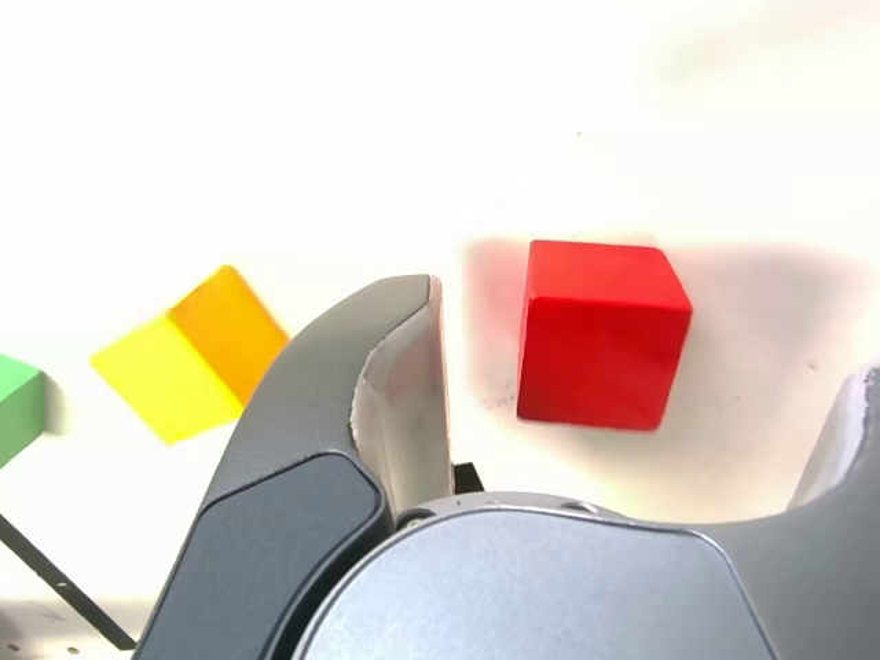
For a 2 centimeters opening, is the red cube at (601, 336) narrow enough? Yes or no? No.
